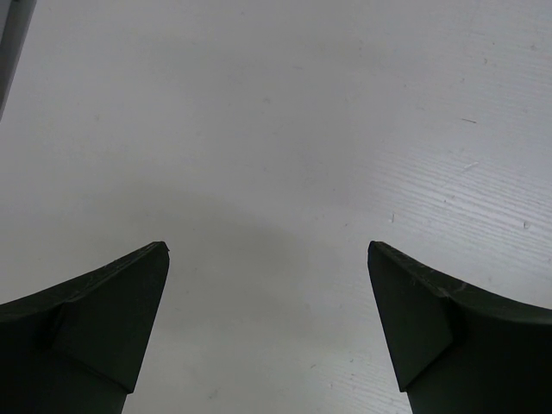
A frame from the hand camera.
Point 10,171 and point 451,102 differ in depth, and the closer of them is point 451,102.
The vector from point 10,171 to point 326,57 has a length of 31.0 centimetres.
The distance of point 381,179 from point 224,90 is about 14.6 centimetres.
In camera coordinates, point 381,179 has a depth of 25.1 centimetres.
Point 290,51 appears at a camera distance of 26.8 centimetres.
Point 290,51 and point 451,102 sit about 12.9 centimetres from each other.
The camera is separated from point 326,57 by 26.2 centimetres.
Point 224,90 is at a depth of 27.8 centimetres.
